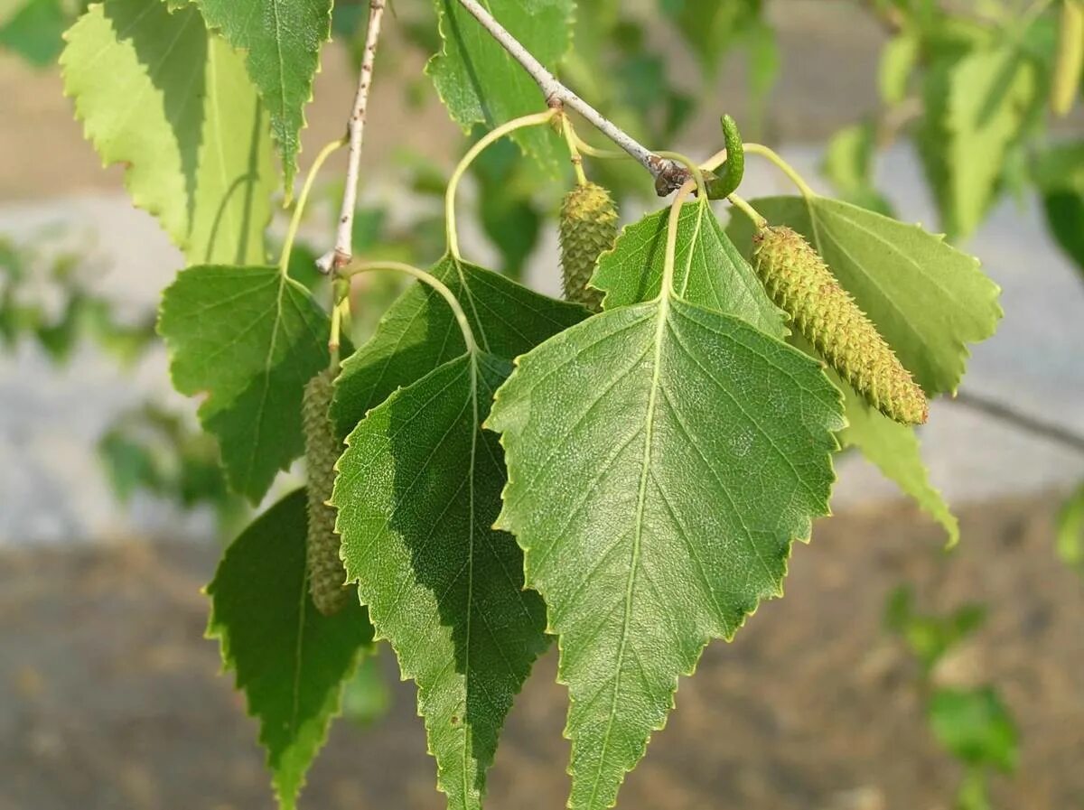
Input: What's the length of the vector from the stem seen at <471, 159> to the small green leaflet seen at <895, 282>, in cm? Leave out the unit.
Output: 5.1
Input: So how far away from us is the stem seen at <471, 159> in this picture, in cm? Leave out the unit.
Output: 21.1
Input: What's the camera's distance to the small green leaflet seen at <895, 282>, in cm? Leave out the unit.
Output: 22.4
